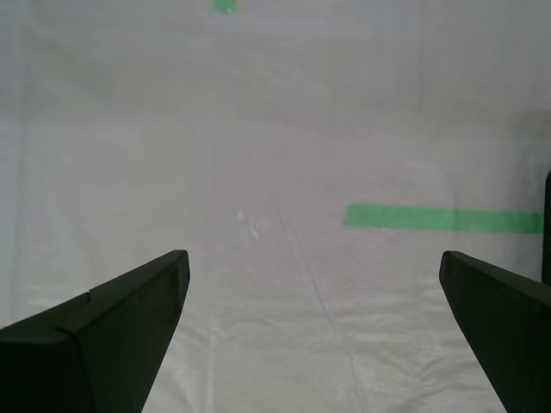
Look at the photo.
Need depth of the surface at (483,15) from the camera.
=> 11.7 inches
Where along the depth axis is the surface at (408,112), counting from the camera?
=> 11.6 inches
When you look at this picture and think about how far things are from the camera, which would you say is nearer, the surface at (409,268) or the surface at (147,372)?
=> the surface at (147,372)
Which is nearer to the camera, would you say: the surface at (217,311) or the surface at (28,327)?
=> the surface at (28,327)
